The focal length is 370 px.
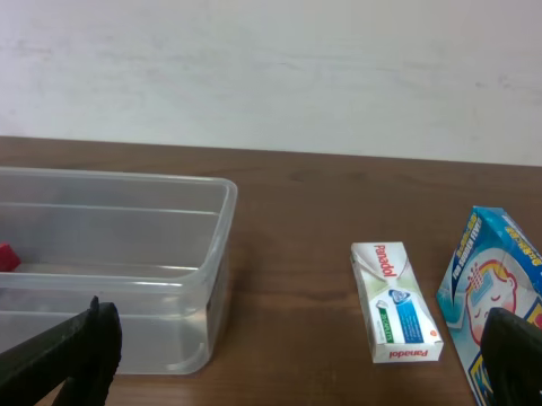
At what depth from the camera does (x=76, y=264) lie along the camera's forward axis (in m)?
0.368

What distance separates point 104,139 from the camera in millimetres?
635

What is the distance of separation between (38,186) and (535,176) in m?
0.666

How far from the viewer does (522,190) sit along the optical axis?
51.3cm

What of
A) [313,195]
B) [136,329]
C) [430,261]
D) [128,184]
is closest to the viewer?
[136,329]

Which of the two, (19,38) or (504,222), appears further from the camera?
(19,38)

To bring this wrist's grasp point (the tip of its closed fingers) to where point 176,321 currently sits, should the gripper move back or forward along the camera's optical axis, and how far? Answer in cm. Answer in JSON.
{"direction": "forward", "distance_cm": 14.0}

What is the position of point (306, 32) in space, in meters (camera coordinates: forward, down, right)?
(0.518, -0.245, 0.052)

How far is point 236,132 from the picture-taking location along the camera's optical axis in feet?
1.993

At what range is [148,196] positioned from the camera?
0.327 m

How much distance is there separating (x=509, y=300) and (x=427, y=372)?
8.5 centimetres

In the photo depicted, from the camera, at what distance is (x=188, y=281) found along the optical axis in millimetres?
219

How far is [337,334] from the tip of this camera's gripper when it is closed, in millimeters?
222

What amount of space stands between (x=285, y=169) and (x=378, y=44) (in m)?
0.228

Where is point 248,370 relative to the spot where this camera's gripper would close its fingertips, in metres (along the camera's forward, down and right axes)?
(0.177, 0.089, -0.023)

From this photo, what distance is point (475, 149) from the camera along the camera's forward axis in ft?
1.922

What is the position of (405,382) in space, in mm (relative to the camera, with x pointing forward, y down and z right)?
(260, 132, 99)

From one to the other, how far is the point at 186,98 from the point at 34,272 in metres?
0.334

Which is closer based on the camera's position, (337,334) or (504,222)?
(504,222)

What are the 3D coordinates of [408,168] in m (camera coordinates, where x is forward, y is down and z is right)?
(0.571, -0.055, 0.220)

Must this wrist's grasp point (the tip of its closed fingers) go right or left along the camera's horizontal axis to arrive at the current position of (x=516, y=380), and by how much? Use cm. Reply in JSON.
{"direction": "right", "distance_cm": 4.8}

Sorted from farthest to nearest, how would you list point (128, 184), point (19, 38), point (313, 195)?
point (19, 38)
point (313, 195)
point (128, 184)

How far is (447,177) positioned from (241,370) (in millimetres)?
434

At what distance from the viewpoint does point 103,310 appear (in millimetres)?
92

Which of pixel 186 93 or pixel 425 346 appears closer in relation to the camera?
pixel 425 346

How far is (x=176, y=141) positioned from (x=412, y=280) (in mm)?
455

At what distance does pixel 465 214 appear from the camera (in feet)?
1.488
